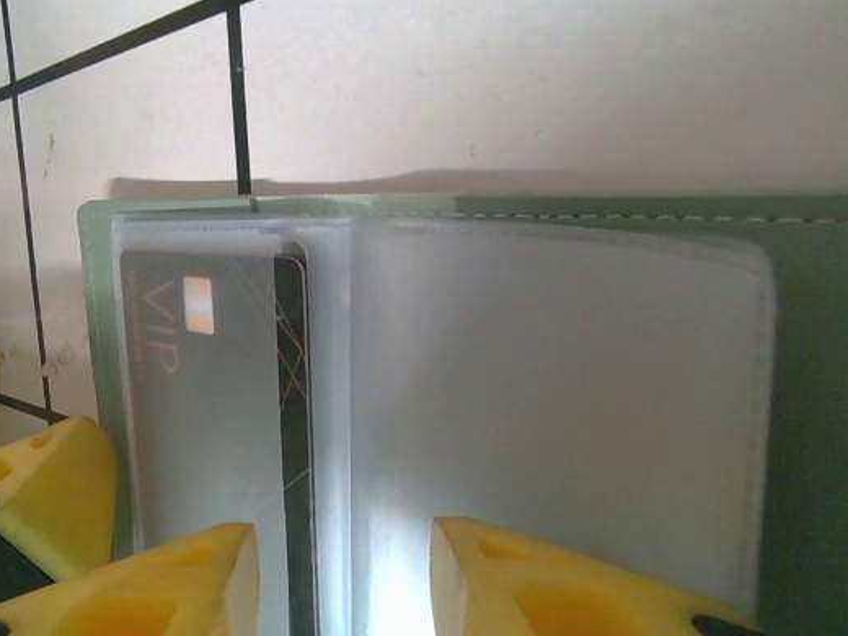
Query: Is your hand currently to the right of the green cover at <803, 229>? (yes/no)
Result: No
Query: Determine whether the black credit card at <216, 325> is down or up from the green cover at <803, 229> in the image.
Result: Down
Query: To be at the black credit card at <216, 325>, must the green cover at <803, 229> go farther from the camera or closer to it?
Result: Farther
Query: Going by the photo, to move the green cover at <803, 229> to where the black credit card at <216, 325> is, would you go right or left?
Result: Left
